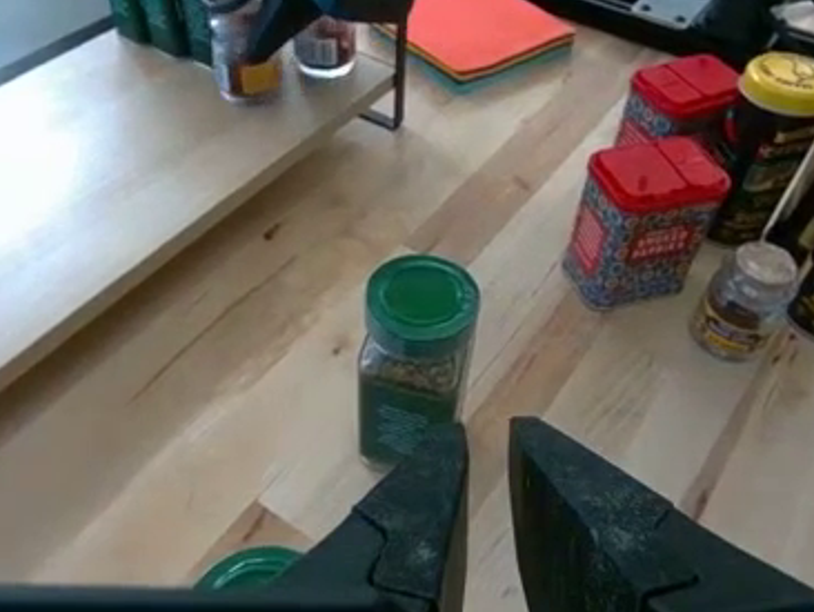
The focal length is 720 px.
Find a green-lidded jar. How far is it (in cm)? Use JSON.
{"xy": [423, 297], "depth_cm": 27.6}
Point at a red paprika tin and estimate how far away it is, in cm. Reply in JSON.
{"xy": [657, 185], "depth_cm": 36.5}
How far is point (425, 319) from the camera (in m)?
0.272
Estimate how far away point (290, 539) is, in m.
0.324
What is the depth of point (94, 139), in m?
0.433
